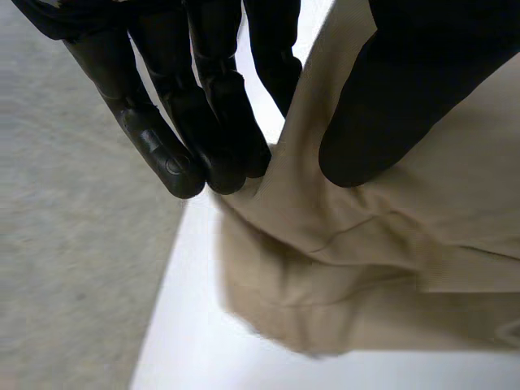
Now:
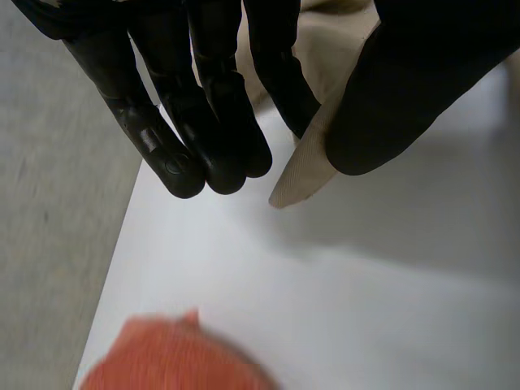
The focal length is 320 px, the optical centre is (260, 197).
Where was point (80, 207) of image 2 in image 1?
[114, 285]
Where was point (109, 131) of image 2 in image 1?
[146, 205]
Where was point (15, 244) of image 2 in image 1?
[47, 328]
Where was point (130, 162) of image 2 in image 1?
[165, 236]
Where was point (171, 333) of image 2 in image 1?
out of view
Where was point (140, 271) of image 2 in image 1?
[179, 357]
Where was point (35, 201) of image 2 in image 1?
[71, 280]
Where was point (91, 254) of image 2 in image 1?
[123, 336]
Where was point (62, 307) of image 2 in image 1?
out of view
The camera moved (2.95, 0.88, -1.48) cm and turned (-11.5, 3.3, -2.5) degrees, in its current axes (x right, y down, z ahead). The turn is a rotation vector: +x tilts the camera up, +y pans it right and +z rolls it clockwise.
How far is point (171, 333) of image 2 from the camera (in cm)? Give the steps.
Match in image 1: out of view, so can't triangulate
Depth ≈ 19.0 cm
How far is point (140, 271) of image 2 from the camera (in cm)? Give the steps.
Match in image 1: (179, 357)
Lens distortion: small
With the camera's turn undone = (179, 357) rotated by (11.5, -3.3, 2.5) degrees = (161, 281)
Parallax in x = 161 - 140 = 21 px
Pixels from centre = 161 - 260 = -99 px
Depth = (focal length × move right - pixels from centre × move ahead) / parallax = (320 × 2.95 - (-99) × (-1.48)) / 21 = (944 - 146.52) / 21 = 797.48 / 21 = 38.0 cm
